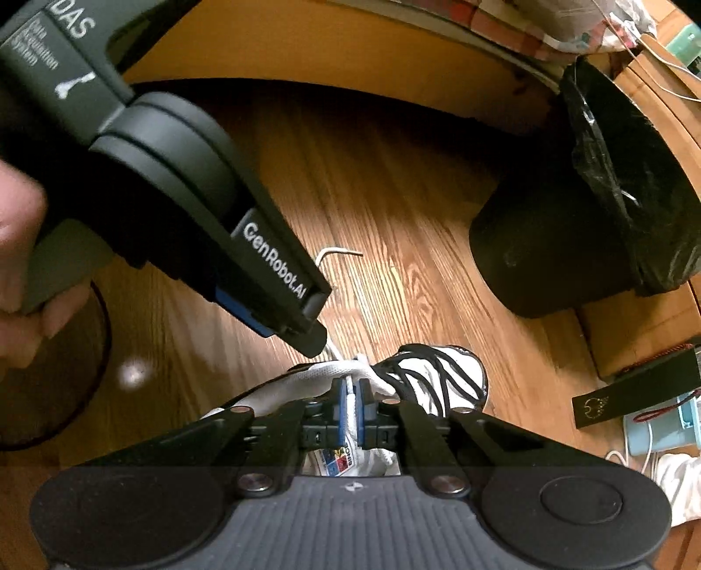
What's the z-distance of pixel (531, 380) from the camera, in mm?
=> 397 millimetres
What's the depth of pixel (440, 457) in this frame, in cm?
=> 6.5 centimetres
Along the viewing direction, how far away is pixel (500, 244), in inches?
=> 15.4 inches
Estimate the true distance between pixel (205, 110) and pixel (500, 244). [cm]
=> 44.7 centimetres
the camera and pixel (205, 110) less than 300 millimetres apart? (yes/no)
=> no
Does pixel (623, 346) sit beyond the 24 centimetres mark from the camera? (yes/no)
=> yes
